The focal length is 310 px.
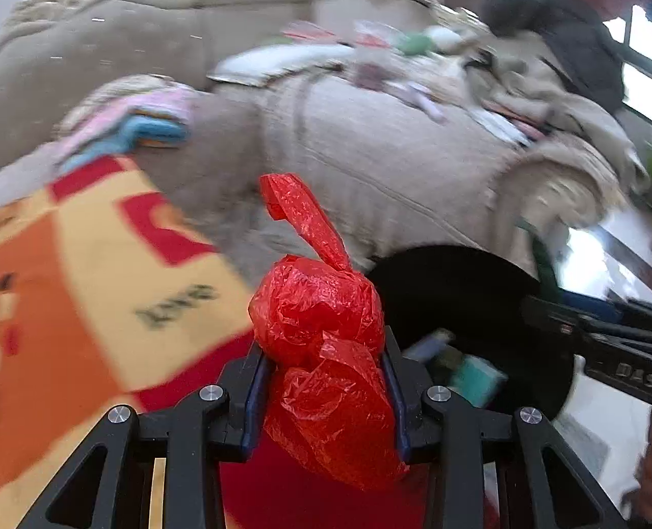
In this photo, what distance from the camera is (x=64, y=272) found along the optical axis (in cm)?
22.1

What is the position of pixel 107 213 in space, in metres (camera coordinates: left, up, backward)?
(0.249, 0.057, -0.292)

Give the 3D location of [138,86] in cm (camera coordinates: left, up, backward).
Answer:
(64.3, 60.9, -80.8)

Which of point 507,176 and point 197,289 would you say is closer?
point 197,289

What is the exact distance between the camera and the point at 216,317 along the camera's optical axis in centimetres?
20.4

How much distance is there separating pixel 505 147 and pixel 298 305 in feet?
2.688

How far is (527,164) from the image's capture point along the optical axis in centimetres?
49.0

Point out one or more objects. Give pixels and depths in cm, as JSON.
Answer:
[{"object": "crumpled red plastic bag", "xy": [323, 335], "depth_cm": 9.1}, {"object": "black trash bin", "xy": [461, 315], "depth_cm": 30.9}]

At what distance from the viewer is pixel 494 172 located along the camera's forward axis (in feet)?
1.844

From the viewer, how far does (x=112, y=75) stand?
96.8cm

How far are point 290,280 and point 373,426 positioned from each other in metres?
0.052

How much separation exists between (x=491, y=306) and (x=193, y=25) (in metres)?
1.725

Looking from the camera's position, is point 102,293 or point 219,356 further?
point 102,293

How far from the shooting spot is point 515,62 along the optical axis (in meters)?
0.771

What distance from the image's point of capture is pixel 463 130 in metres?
0.707

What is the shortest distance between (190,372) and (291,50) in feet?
4.976

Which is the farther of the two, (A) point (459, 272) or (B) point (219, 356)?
(A) point (459, 272)

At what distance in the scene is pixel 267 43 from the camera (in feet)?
4.579
